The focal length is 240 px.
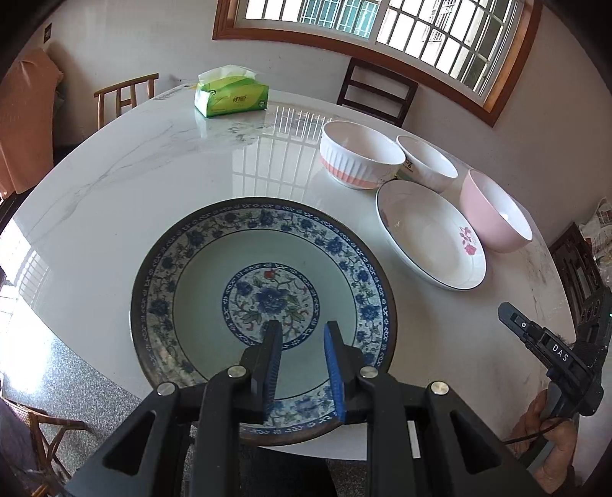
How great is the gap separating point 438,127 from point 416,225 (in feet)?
3.564

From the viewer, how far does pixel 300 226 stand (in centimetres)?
21.3

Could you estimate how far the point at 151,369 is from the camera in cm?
11.2

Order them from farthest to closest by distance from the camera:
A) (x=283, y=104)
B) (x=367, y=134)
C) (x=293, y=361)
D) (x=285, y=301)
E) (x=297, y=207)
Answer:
1. (x=283, y=104)
2. (x=367, y=134)
3. (x=297, y=207)
4. (x=285, y=301)
5. (x=293, y=361)

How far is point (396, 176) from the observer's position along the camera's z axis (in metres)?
0.329

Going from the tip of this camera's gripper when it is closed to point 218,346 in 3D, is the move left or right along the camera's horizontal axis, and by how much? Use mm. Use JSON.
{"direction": "left", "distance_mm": 58}

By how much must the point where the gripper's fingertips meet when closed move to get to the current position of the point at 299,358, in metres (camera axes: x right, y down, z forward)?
(-0.002, 0.033, 0.027)

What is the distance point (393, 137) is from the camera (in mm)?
475

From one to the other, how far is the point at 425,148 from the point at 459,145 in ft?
3.337

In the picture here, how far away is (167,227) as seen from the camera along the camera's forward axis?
20.6 centimetres

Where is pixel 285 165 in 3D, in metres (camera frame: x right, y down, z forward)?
(-0.023, -0.133, 0.299)

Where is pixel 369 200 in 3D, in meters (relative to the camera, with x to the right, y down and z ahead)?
(0.087, -0.082, 0.290)

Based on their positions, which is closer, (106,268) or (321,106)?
(106,268)

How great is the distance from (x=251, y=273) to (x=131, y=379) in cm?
13.3

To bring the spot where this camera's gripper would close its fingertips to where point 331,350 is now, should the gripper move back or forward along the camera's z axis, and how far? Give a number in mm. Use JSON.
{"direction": "back", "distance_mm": 37}

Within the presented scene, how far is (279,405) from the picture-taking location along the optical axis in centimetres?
13.0

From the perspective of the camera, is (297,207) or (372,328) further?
(297,207)

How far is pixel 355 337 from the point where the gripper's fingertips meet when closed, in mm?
60

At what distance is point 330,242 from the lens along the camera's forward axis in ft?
0.687

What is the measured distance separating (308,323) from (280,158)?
23.7 centimetres

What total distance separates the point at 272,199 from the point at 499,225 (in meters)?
0.291

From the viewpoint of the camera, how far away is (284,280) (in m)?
0.189

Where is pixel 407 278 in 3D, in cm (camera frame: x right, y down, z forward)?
(11.0, 1.6, 22.9)

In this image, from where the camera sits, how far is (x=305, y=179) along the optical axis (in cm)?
28.9

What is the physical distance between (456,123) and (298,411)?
1389 mm

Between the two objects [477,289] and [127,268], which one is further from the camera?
[477,289]

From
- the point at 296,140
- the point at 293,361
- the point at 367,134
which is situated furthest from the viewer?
the point at 296,140
